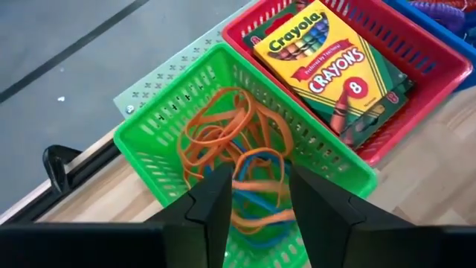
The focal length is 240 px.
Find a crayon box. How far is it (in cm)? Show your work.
Position in the image: (320, 56)
Opposite edges: (285, 23), (372, 105)
Size in pixels = sqrt((372 - 285)^2 + (105 - 23)^2) = 120 px
True size: about 9.5 cm
Distance = focal length * true size / size in pixels = 240 * 9.5 / 120 = 19.0 cm
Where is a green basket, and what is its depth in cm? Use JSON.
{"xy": [146, 135], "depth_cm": 19.5}
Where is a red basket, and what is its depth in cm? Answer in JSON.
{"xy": [433, 65], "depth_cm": 18.2}
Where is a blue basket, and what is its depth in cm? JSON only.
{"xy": [413, 17], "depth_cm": 18.1}
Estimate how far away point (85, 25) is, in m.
1.745
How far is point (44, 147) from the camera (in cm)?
146.6
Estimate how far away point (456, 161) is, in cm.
32.5
